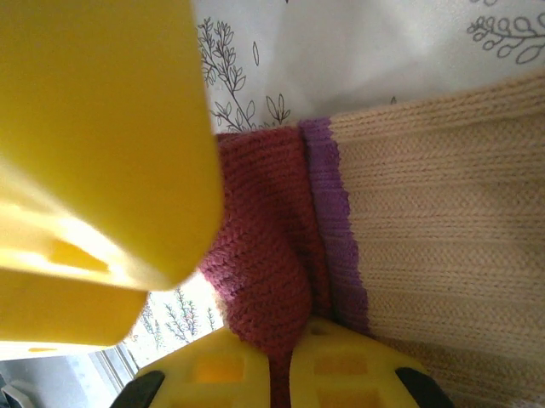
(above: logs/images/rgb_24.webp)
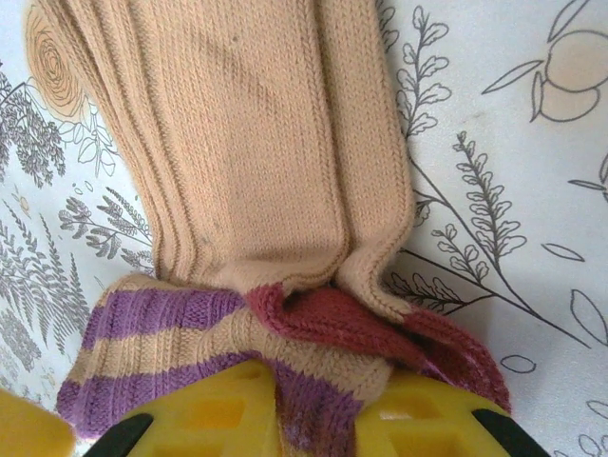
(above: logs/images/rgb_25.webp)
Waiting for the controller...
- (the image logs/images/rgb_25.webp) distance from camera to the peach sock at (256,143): 8.8 cm
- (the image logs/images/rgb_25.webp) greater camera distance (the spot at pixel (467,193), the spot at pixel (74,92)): The spot at pixel (74,92)
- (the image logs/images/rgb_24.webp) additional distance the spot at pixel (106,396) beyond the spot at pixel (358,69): 18.9 cm
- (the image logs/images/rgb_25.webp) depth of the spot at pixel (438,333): 7.4 cm
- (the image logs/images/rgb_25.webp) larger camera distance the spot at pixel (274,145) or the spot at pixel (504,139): The spot at pixel (274,145)
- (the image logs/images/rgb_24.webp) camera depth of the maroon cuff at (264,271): 7.2 cm
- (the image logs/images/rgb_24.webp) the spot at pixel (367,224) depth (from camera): 7.4 cm
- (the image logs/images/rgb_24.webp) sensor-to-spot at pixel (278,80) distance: 8.7 cm
